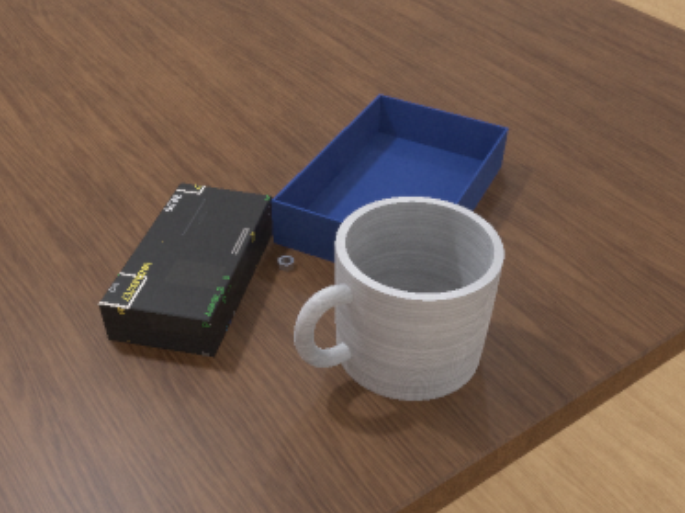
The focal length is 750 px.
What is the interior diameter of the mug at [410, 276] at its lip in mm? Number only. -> 77
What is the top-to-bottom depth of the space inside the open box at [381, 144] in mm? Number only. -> 32
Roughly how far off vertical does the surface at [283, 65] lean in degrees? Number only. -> 90
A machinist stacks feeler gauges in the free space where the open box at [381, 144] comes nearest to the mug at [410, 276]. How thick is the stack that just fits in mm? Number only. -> 7
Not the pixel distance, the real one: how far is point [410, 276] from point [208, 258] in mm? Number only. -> 120
